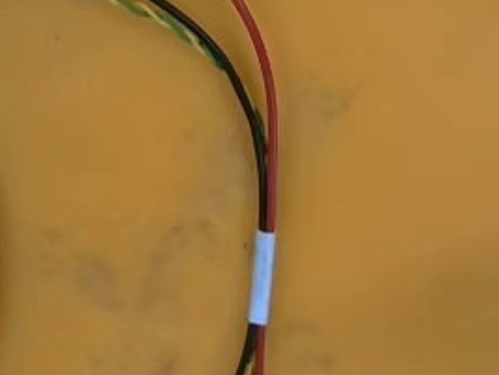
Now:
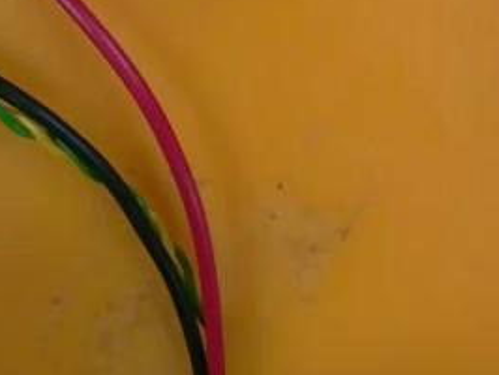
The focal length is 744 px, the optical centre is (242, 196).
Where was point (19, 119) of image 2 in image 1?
[186, 32]
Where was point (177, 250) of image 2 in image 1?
[256, 110]
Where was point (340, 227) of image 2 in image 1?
[343, 102]
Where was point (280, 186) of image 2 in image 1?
[314, 77]
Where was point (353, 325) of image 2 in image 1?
[347, 159]
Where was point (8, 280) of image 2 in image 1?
[162, 121]
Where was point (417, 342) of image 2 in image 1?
[381, 171]
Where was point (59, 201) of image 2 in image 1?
[196, 78]
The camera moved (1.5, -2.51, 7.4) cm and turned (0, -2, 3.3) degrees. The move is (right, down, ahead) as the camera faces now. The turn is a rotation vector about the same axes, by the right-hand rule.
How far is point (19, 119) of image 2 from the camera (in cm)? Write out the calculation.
Same point in image 1: (186, 32)
Lens distortion: small
With the camera's turn undone = (186, 32) rotated by (0, 2, -3.3) degrees = (203, 35)
Disparity in x = 203 - 19 = 184 px
Pixels from centre = 203 - 242 = -39 px
Depth = (focal length · move right - pixels from centre · move ahead) / disparity = (744 · 1.5 - (-39) · 7.4) / 184 = (1116 - (-288.6)) / 184 = 1404.6 / 184 = 7.6 cm
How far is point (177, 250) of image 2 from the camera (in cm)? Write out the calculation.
Same point in image 1: (256, 110)
Lens distortion: small
With the camera's turn undone = (256, 110) rotated by (0, 2, -3.3) degrees = (277, 108)
Disparity in y = 108 - 250 = -142 px
Pixels from centre = 108 - 196 = -88 px
Depth = (focal length · move down - pixels from centre · move ahead) / disparity = (744 · (-2.51) - (-88) · 7.4) / (-142) = (-1867.44 - (-651.2)) / (-142) = -1216.24 / (-142) = 8.6 cm
